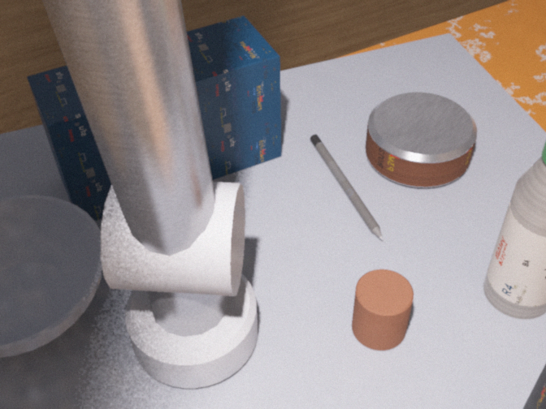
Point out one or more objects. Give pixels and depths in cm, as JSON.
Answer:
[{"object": "bowl", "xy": [3, 277], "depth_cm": 48.5}, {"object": "bottle", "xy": [545, 222], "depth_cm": 39.3}, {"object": "cylinder", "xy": [382, 309], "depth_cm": 41.6}, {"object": "can", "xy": [420, 139], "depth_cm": 53.1}]

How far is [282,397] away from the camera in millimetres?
422

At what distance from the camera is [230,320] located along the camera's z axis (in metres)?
0.420

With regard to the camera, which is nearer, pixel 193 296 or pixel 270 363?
pixel 193 296

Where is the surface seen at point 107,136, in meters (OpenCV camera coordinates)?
(-0.068, -0.028, 0.280)

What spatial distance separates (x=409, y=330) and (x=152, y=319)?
0.167 meters

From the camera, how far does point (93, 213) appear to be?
20.47 inches

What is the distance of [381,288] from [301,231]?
0.104m

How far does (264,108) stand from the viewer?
1.731ft

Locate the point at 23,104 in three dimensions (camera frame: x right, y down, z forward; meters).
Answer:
(-0.591, -0.237, 1.620)

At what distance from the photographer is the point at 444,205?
530mm

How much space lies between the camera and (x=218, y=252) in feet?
1.150

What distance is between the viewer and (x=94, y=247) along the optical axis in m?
0.467

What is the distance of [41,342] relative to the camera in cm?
41.4

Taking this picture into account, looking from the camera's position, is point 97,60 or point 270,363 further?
point 270,363

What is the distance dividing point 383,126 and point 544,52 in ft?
0.763

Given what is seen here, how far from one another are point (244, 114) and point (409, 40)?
0.247m

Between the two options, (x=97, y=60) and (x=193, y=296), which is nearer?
(x=97, y=60)
